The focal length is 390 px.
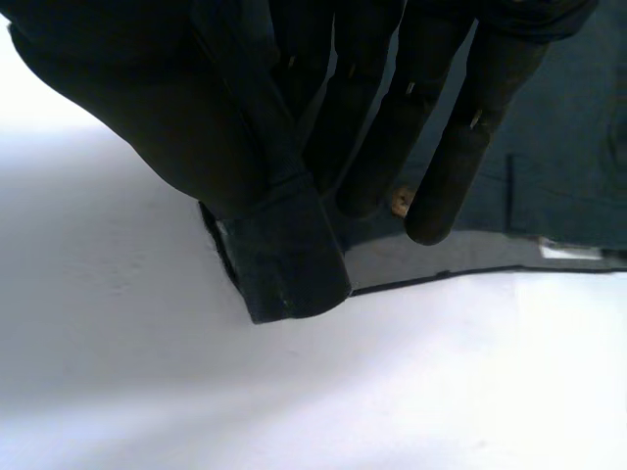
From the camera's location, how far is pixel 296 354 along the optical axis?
11.24 inches

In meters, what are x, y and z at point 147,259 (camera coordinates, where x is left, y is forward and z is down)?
(0.116, 0.274, 0.020)

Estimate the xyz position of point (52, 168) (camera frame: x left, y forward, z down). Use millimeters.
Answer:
(179, 266, -44)

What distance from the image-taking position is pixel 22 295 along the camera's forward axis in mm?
257

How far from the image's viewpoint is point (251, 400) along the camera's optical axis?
27.8cm

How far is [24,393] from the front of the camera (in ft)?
0.832

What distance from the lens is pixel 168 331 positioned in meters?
0.273

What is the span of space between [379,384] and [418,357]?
0.122 feet

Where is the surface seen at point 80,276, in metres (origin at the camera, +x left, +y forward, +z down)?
(0.158, 0.265, 0.031)

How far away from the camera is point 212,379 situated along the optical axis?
0.903 ft

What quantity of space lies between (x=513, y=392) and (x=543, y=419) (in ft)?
0.120

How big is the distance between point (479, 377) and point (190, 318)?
0.764ft

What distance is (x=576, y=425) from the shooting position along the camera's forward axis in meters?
0.327

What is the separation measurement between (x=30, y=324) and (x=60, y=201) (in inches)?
3.36

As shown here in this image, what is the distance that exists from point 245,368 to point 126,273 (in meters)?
0.108

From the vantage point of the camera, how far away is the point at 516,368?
0.319 metres

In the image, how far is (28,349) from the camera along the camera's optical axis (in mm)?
255

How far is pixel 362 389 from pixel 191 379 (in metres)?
0.127
